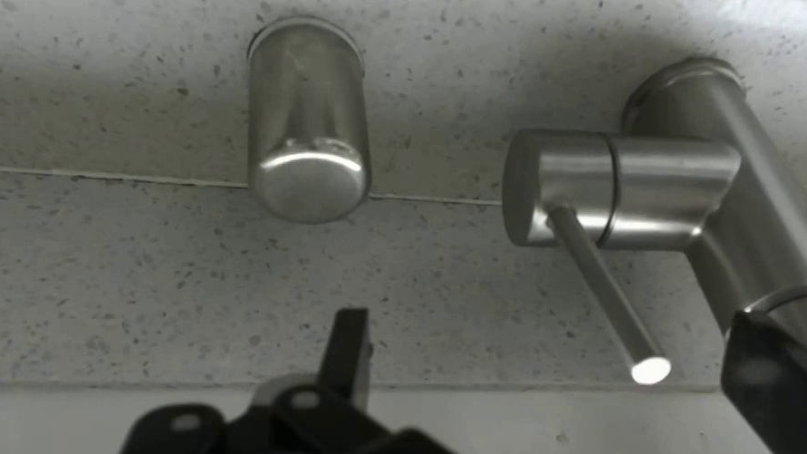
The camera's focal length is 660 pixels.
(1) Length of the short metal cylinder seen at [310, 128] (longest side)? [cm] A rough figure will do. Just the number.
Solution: 8
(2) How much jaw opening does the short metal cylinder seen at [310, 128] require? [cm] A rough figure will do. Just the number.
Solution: 4
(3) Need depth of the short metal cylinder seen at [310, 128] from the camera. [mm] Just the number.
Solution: 219
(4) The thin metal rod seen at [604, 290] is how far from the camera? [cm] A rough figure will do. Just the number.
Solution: 20
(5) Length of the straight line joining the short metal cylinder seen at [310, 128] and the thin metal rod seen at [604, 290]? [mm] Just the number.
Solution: 107
